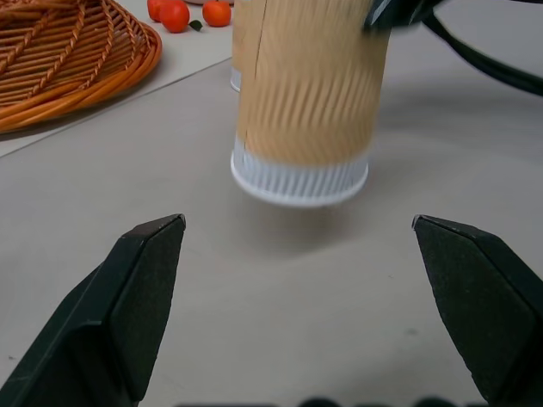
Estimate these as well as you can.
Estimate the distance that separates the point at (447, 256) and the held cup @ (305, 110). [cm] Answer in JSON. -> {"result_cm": 8.5}
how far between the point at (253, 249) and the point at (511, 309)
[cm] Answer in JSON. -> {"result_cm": 13.9}
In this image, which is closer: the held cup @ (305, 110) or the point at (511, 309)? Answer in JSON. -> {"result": "point at (511, 309)"}
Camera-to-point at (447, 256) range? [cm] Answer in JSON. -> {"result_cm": 8.7}
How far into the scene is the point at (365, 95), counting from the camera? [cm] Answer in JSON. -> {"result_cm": 15.1}
